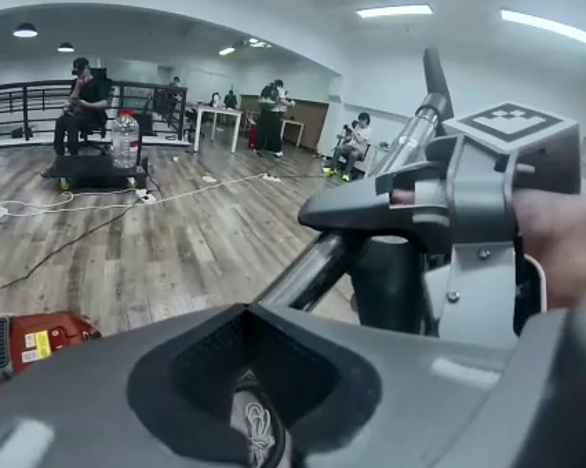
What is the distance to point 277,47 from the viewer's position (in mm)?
3248

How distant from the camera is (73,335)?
259 millimetres

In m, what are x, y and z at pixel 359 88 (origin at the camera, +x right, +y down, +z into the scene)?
(1.785, -3.474, 4.410)

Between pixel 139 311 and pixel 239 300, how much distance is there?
464 millimetres

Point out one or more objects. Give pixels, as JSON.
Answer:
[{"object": "railing", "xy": [8, 103]}]

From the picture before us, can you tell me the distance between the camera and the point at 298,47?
11.254ft

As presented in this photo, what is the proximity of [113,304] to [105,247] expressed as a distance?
43.2 centimetres

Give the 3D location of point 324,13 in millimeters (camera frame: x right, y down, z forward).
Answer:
(1017, -4861, 3217)

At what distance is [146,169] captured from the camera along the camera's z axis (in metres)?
1.58

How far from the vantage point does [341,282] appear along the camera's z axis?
1.36 metres

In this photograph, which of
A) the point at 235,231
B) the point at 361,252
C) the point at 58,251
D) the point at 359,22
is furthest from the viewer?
the point at 359,22

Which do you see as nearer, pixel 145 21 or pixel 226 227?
pixel 226 227

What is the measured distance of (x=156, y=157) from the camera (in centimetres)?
236.2

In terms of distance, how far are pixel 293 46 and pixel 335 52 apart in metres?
1.37

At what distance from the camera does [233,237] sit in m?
1.43

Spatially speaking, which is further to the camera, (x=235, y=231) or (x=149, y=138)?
(x=149, y=138)

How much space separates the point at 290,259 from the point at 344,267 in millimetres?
1267

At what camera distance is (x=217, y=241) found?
4.350 feet
